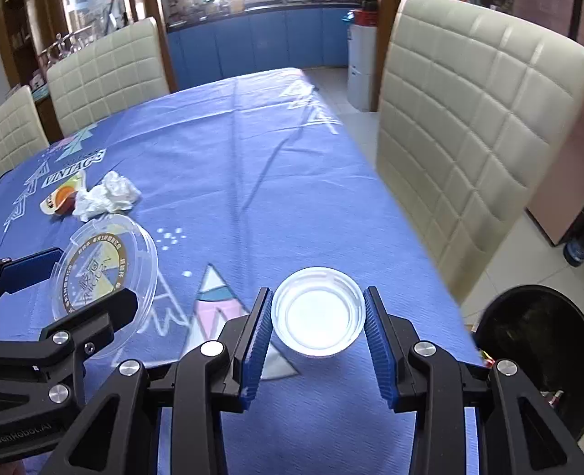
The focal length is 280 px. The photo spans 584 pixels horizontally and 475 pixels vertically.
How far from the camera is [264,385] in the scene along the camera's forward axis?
0.163m

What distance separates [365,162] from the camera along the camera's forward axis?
0.303 meters

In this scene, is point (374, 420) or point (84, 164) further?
point (84, 164)

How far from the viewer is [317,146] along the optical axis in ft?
1.056

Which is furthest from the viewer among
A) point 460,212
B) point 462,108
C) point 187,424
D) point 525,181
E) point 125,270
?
point 460,212

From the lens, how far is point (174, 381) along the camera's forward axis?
0.064m

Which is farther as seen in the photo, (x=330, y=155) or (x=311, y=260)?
(x=330, y=155)

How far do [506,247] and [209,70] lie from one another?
3.041 meters

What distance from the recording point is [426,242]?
509 mm

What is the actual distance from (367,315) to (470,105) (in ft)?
1.202

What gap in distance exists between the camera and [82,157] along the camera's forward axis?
40.8cm

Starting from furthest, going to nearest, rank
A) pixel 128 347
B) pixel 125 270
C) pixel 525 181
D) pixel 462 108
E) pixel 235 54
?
pixel 235 54 > pixel 462 108 > pixel 525 181 > pixel 128 347 > pixel 125 270

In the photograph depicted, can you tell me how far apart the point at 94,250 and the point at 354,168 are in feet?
0.838

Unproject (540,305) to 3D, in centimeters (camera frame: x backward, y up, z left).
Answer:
(-24.6, -9.1, -31.4)

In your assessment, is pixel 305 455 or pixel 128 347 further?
pixel 128 347

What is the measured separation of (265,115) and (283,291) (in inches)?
13.27

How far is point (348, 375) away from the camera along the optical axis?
0.533ft

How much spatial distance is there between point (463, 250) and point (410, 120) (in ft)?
0.839

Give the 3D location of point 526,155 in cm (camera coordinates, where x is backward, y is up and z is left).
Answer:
(-22.6, 9.2, -26.3)

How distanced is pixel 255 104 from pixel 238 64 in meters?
2.729

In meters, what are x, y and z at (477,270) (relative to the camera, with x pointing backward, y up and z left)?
(-0.382, -0.056, -0.298)

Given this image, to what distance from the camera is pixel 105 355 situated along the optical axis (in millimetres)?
179

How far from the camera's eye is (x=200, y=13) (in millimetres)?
2281
